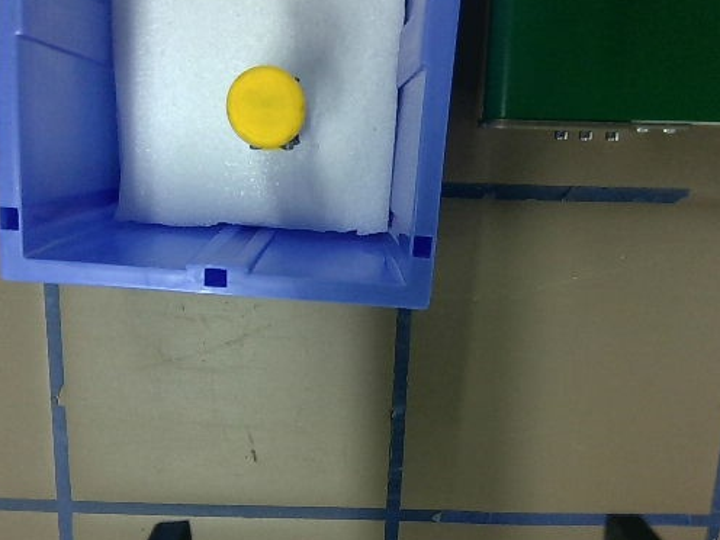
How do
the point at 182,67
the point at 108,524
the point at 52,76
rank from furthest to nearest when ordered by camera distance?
the point at 108,524, the point at 182,67, the point at 52,76

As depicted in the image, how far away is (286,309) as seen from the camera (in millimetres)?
459

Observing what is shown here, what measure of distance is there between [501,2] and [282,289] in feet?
0.64

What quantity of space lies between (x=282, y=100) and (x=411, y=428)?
0.846ft

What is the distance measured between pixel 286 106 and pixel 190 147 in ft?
0.33

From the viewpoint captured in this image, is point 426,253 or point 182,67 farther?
point 182,67

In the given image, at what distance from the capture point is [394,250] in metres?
0.38

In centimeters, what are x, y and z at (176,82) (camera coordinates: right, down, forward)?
(-10.8, -11.0, 39.6)

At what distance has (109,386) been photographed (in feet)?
1.52

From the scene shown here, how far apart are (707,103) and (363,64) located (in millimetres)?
189

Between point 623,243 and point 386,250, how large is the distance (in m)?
0.17

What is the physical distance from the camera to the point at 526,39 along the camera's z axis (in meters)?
0.36

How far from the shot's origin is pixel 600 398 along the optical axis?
0.48m

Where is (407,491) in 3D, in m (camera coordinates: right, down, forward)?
(0.034, 0.161, 0.487)

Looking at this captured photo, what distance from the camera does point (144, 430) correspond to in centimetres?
47.1

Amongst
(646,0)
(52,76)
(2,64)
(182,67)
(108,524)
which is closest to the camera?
(2,64)

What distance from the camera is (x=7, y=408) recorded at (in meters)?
0.46

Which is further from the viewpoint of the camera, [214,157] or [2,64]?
[214,157]

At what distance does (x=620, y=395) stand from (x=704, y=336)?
70mm

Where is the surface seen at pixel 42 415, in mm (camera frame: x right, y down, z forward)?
(-224, 103, 466)

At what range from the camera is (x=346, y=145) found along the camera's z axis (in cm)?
40.7

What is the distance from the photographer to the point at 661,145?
44.8 centimetres

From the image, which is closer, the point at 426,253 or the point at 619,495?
the point at 426,253
